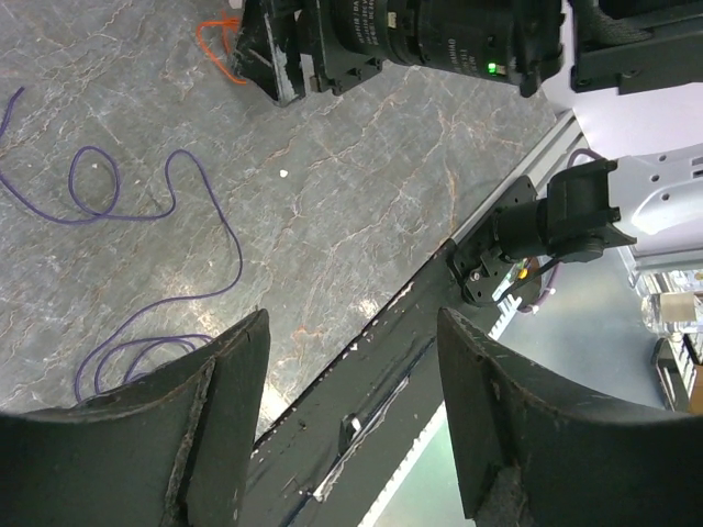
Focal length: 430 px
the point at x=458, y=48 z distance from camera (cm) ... 20.0
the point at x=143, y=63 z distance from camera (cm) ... 30.2
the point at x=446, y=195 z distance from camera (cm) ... 47.5
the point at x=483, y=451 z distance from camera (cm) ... 9.3
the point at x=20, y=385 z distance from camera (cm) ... 24.0
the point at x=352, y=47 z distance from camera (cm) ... 24.5
